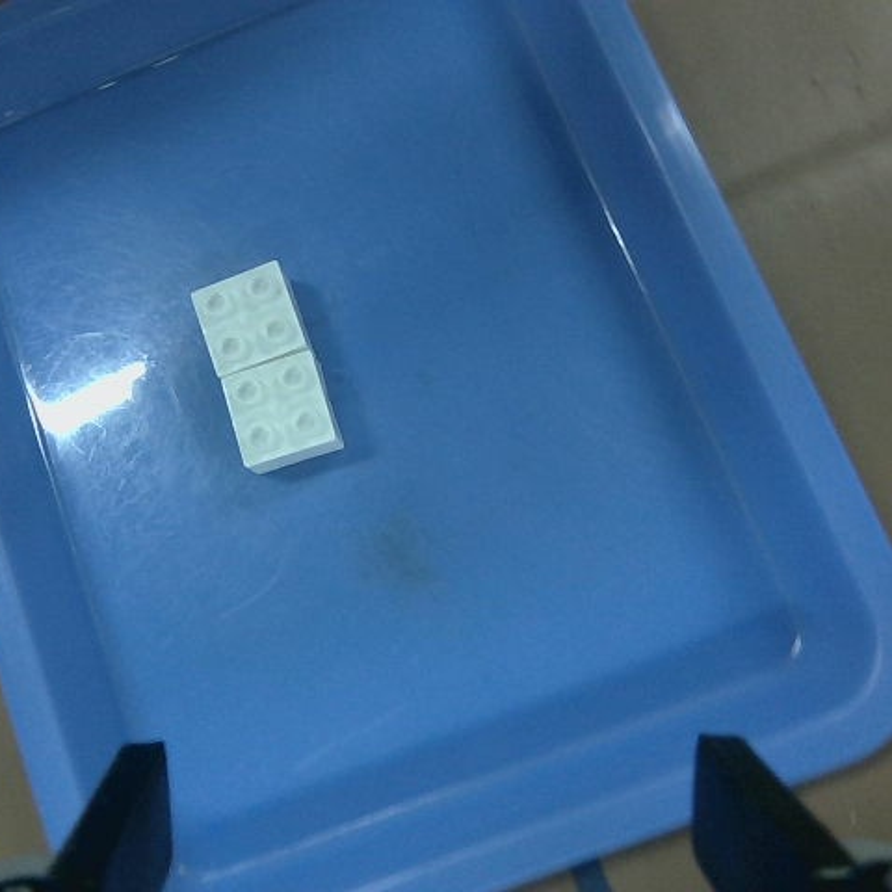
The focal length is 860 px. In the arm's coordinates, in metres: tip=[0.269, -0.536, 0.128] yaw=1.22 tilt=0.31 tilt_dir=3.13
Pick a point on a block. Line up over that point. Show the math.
Block: pixel (281, 417)
Spot straight below the gripper: (444, 699)
Error right in the image ~ -0.050 m
Error up in the image ~ 0.093 m
Image right, in the arm's axes = (cos(yaw), sin(yaw)) = (cos(1.22), sin(1.22)) = (0.344, 0.939)
Image up, in the arm's axes = (-sin(yaw), cos(yaw)) = (-0.939, 0.344)
Move = error right * image right + error up * image up = -0.050 * (0.344, 0.939) + 0.093 * (-0.939, 0.344) = (-0.105, -0.015) m
New position = tip + move = (0.269, -0.536) + (-0.105, -0.015) = (0.164, -0.551) m
Length of the move = sqrt((-0.105)**2 + (-0.015)**2) = 0.106 m
Lined up before moving (within 0.02 m)? 0.106 >= 0.02, so no
